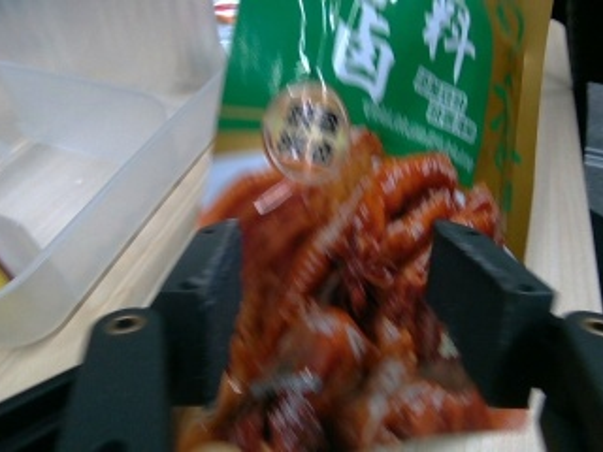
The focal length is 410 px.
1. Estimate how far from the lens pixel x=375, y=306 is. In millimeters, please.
149 millimeters.
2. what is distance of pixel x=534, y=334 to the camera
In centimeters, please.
7.1 centimeters.
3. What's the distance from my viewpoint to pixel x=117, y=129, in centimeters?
25.9 centimeters.
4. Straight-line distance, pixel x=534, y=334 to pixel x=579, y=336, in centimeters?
0.9 centimeters.
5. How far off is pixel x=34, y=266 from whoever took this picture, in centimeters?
16.7 centimeters.
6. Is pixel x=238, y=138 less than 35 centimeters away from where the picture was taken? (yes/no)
Yes.
